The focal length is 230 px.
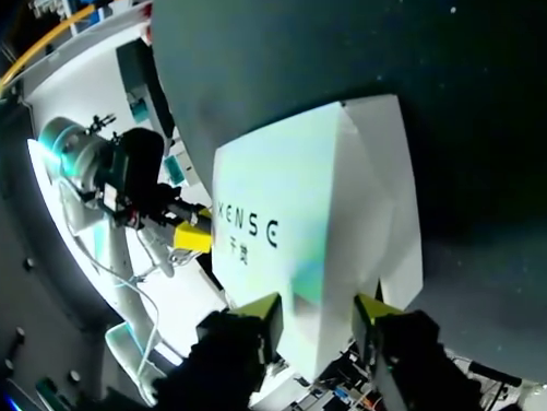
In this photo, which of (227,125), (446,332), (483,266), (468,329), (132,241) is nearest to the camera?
(483,266)

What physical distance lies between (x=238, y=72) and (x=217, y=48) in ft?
0.178

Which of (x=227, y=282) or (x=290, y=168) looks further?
(x=227, y=282)

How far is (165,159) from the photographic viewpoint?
2.524 m

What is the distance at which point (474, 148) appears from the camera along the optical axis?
0.072 m

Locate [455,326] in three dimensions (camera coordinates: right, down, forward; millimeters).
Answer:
(151, 107, 130)

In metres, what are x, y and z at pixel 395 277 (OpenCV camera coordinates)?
(0.067, 0.041, 0.110)

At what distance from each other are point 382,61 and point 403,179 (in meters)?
0.063

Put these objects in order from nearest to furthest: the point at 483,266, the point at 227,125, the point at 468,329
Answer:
the point at 483,266 → the point at 468,329 → the point at 227,125

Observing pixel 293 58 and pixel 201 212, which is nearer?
pixel 293 58

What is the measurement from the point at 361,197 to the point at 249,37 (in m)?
0.172

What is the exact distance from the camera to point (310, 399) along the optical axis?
3411mm

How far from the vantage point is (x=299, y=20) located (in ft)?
0.371

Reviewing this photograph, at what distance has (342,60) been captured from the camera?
0.356 feet

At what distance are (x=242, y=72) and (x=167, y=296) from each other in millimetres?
3432

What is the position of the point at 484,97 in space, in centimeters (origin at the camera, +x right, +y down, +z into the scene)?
(8.4, -4.6, 5.6)

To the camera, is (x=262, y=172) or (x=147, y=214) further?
(x=147, y=214)

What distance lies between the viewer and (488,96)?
5.4cm

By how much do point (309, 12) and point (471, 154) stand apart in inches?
4.89

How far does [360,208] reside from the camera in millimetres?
92

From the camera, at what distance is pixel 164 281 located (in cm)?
287.9

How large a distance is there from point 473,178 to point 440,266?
0.238 feet

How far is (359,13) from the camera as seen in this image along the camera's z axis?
0.081m
